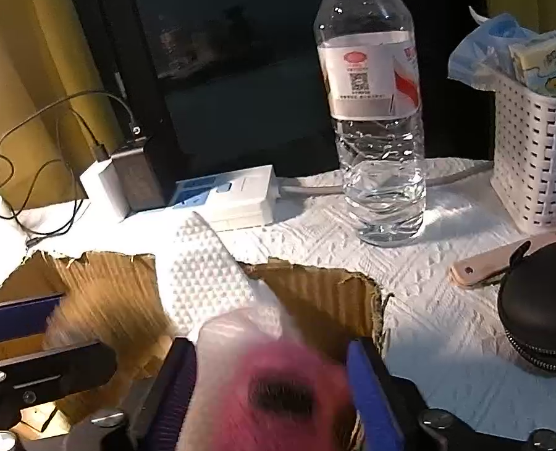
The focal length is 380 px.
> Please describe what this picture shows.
The picture shows a gripper with a blurred pink item above an open cardboard box, on a white-covered surface that also holds a clear plastic bottle, a white perforated basket, a round black case and some cables.
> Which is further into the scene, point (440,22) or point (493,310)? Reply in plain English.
point (440,22)
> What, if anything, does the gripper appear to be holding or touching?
A blurred pink item
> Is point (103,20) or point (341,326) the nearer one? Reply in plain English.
Point (341,326) is nearer the lens.
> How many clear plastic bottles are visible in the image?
There is one clear plastic bottle.
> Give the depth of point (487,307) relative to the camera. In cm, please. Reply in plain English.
Somewhere near 21.5 cm.
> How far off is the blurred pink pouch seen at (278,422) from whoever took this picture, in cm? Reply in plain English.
13.6 cm.
